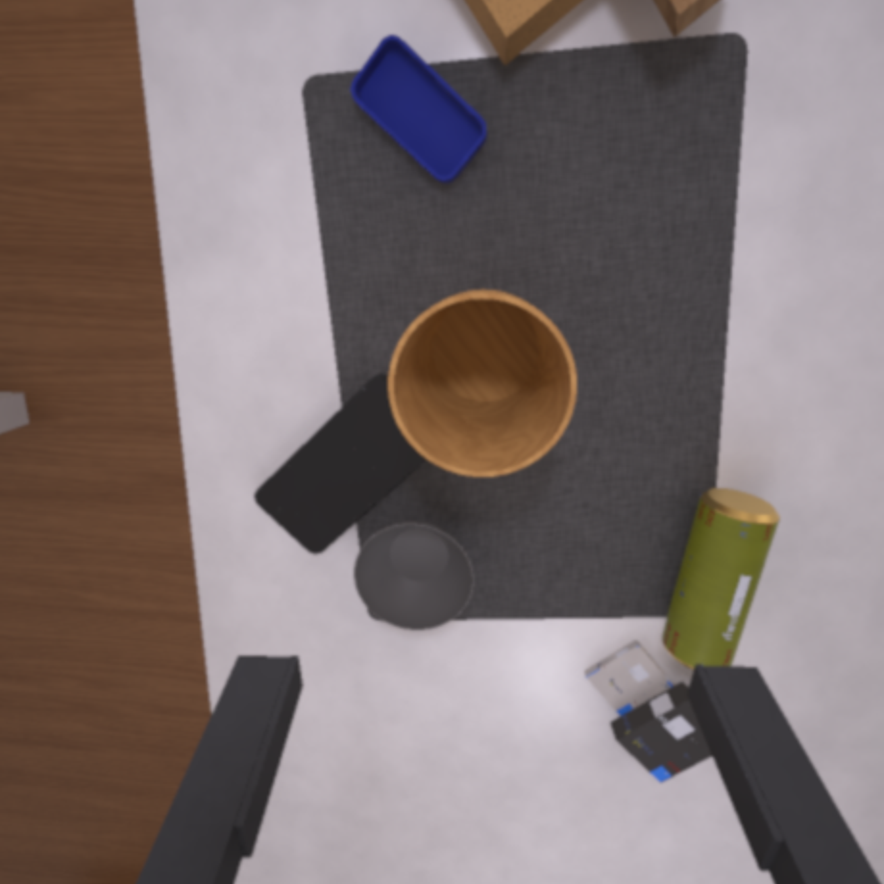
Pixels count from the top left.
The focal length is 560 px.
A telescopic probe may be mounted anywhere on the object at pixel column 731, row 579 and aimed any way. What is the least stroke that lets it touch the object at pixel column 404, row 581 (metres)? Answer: 0.157
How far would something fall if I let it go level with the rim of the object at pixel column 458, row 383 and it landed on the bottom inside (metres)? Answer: 0.129
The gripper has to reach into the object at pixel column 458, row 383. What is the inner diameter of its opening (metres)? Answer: 0.092
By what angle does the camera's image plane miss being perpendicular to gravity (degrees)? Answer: 19
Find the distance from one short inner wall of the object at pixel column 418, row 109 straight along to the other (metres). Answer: 0.081
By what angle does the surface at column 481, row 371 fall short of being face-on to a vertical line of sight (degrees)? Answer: 0
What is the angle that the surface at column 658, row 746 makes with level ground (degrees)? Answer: 8
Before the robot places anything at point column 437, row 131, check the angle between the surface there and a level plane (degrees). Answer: 0
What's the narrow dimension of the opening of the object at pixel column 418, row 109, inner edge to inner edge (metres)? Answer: 0.041
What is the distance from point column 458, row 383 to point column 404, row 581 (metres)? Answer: 0.176
